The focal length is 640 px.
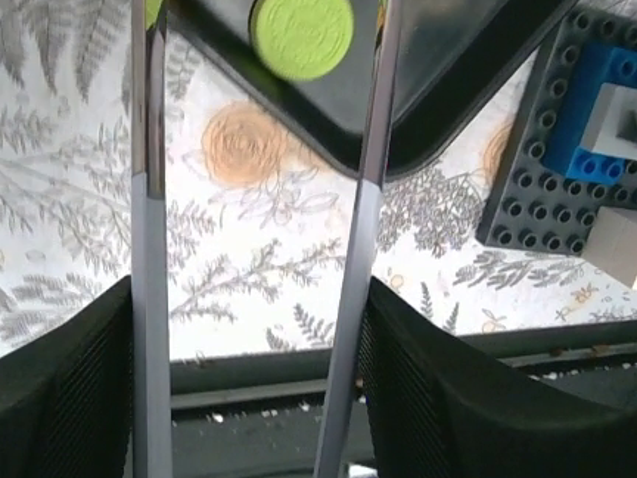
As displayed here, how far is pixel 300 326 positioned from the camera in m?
0.339

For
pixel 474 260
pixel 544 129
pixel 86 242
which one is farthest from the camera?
pixel 474 260

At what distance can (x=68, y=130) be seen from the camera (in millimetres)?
258

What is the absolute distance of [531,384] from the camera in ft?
0.279

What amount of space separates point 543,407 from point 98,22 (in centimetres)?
23.2

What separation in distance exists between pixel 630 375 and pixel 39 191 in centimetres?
38.4

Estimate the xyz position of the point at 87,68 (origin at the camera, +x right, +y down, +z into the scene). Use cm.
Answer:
(-9.5, -7.0, 25.1)

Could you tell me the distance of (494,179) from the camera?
0.341m

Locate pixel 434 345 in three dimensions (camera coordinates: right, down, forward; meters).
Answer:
(0.017, 0.016, 0.100)

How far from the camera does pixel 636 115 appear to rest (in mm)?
298

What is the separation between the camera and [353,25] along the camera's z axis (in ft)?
0.922

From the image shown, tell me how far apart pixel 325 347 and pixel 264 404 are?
0.152 ft

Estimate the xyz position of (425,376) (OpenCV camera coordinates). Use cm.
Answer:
(1.4, 1.8, 8.8)

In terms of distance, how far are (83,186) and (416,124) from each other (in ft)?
0.513

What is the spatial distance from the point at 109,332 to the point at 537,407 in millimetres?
68

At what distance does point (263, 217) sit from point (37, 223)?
103 millimetres

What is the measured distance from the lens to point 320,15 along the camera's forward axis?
0.871 feet

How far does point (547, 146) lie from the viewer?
12.98 inches

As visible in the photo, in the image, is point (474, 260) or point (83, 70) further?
point (474, 260)

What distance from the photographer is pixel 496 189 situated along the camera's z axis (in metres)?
0.340

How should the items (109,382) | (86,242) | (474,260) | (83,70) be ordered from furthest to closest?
(474,260)
(86,242)
(83,70)
(109,382)

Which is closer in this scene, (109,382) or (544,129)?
(109,382)

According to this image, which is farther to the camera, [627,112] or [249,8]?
[627,112]
